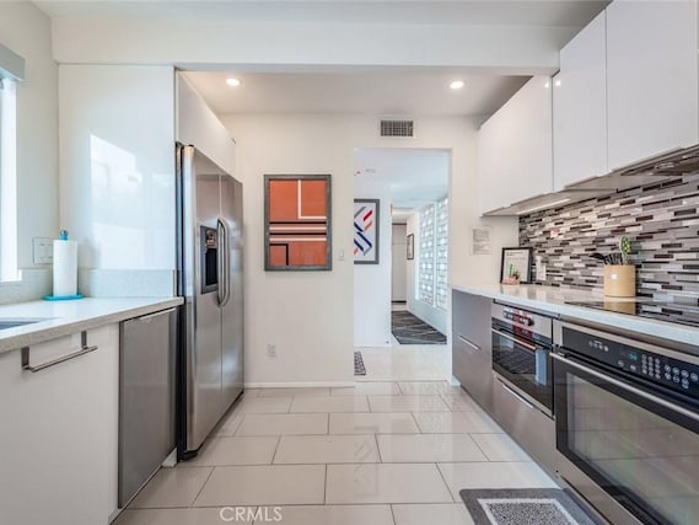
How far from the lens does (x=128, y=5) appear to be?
198 cm

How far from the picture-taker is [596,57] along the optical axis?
1.86m

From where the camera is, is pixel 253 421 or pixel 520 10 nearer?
pixel 520 10

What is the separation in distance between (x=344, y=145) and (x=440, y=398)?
2374 millimetres

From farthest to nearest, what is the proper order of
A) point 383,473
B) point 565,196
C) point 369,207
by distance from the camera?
point 369,207
point 565,196
point 383,473

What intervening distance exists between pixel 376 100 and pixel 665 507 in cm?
292

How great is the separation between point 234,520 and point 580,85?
277cm

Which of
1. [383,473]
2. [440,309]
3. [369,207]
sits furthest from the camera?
[440,309]

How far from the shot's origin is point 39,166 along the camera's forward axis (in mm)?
1960

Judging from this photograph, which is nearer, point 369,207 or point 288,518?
point 288,518

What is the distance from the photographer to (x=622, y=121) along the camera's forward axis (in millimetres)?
1686

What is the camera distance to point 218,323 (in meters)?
2.44

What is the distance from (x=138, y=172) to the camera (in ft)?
6.90

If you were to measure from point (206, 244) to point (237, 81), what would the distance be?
4.24 ft

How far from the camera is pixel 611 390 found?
1378 mm

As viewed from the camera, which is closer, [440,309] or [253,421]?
[253,421]

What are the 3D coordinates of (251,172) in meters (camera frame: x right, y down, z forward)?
(-0.90, -0.82, 3.32)

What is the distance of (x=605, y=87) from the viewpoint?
180cm

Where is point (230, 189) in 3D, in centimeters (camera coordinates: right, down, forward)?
(-88, -53, 267)

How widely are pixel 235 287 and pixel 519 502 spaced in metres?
2.22

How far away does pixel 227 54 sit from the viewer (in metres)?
2.16

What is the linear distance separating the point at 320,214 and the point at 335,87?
3.48 ft

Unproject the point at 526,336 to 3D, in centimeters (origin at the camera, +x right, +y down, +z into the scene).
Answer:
(98, 41, 205)
